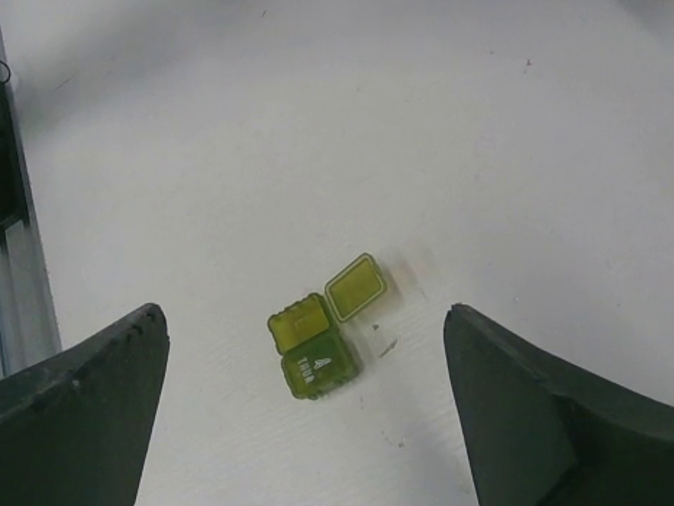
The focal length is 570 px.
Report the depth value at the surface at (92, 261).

around 18.1in

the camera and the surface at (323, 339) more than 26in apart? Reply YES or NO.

NO

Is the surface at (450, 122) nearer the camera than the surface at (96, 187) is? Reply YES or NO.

YES

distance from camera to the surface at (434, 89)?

around 16.1in

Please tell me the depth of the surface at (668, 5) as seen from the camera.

around 14.6in

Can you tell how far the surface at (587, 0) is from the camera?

around 15.4in

